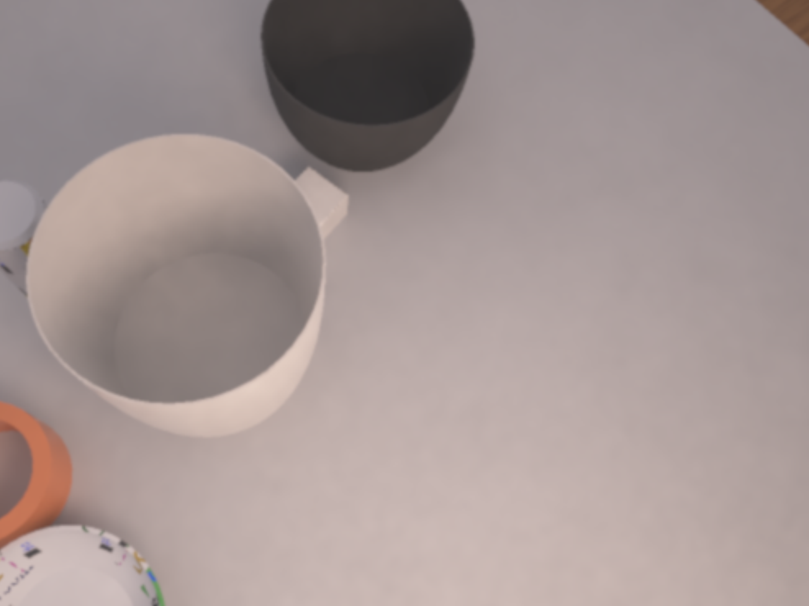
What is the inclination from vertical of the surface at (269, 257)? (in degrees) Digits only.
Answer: 10
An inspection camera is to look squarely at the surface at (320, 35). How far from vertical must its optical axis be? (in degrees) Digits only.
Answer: 71
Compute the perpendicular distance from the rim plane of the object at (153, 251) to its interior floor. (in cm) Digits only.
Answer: 15
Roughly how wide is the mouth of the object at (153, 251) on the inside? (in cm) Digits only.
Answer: 18
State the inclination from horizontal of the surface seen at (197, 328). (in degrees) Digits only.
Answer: 0
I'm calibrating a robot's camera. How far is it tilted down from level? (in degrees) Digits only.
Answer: 68
